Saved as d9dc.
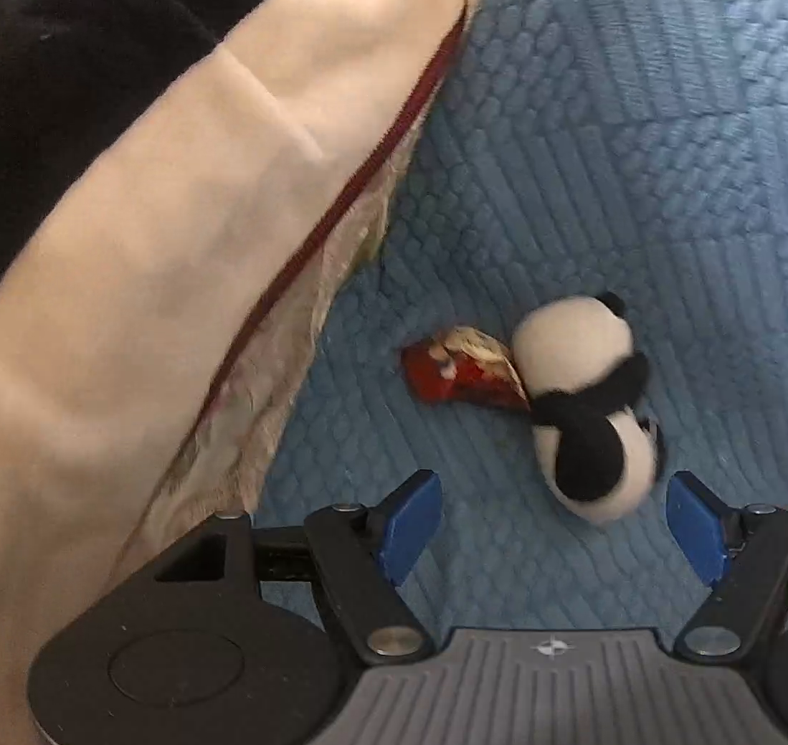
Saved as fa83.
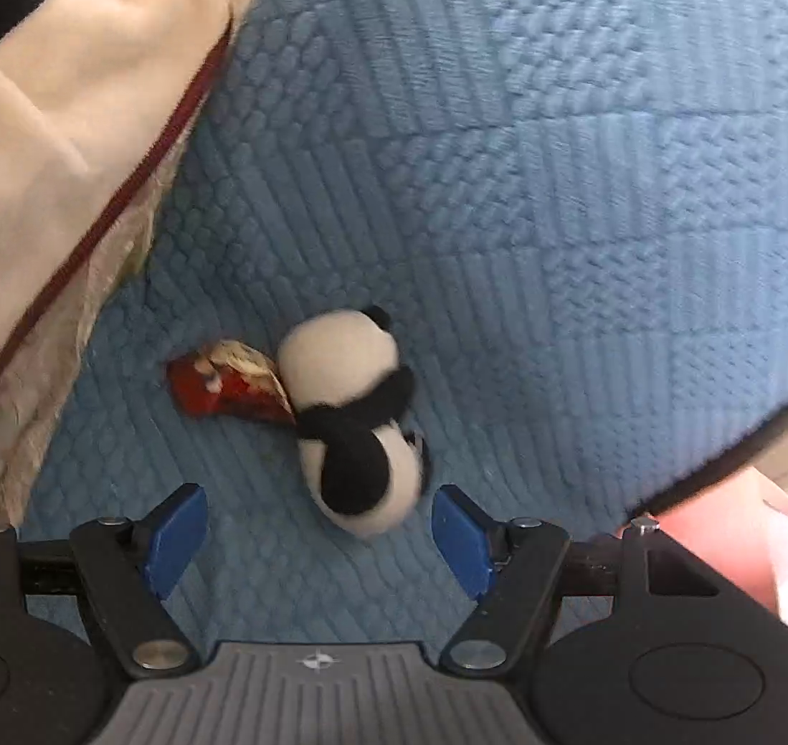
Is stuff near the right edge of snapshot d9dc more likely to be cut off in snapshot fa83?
no
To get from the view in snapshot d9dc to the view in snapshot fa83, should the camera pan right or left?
right
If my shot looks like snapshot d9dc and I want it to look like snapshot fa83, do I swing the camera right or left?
right
